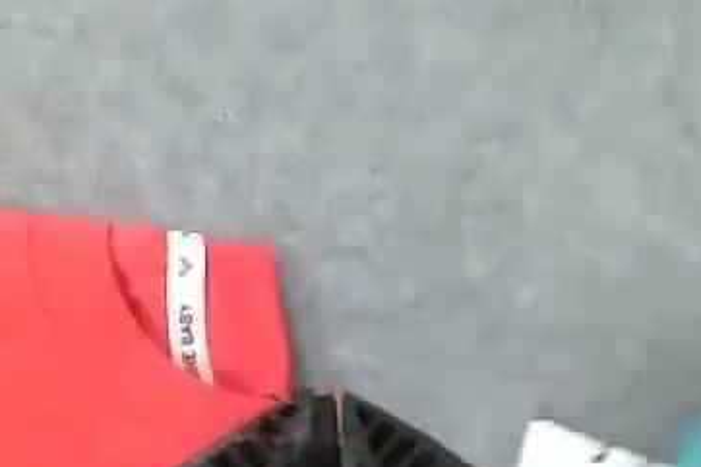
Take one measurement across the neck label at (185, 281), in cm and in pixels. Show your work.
Real span ≈ 4.1 cm
Edges: (183, 232), (190, 373)
Span in the image = √((190 − 183)² + (373 − 232)²) = 141 px
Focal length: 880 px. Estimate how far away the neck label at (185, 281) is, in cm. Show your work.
Depth = focal length × real span ÷ span in the image = 880 × 4.1 ÷ 141 = 25.6 cm
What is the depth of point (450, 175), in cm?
27.4
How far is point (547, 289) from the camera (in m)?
0.27
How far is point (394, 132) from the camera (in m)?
0.27
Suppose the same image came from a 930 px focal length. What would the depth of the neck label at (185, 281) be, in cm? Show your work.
Depth = focal length × real span ÷ span in the image = 930 × 4.1 ÷ 141 = 27.0 cm
